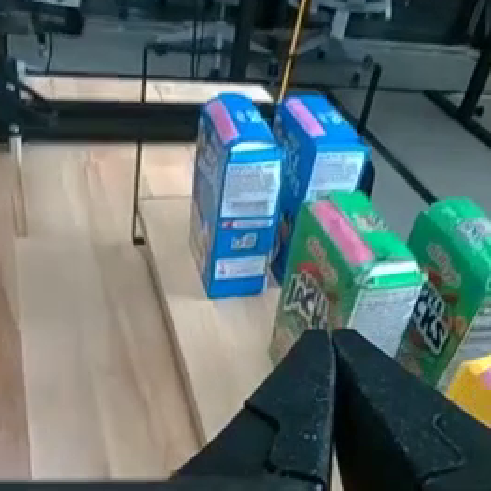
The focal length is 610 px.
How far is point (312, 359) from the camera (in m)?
0.090
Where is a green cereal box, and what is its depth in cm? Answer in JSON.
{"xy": [351, 282], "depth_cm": 29.4}
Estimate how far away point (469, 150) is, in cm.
333.0
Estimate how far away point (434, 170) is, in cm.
302.9
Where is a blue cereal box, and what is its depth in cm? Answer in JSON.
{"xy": [239, 157], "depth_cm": 37.1}
